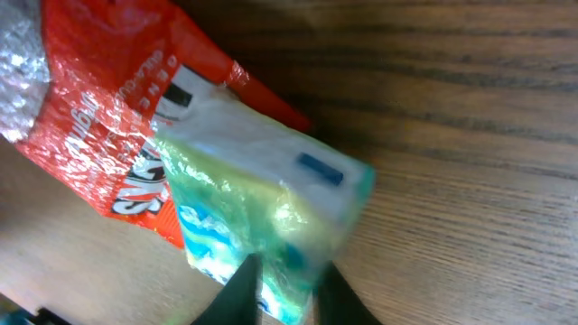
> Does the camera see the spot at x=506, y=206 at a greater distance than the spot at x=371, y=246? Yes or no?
no
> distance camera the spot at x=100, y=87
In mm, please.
86 millimetres
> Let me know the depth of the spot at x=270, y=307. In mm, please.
93 millimetres
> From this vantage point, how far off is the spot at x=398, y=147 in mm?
87 millimetres
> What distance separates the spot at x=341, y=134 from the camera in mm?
93 millimetres
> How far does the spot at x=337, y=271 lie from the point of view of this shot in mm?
79 millimetres
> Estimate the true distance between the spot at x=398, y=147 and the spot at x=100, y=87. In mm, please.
90 millimetres
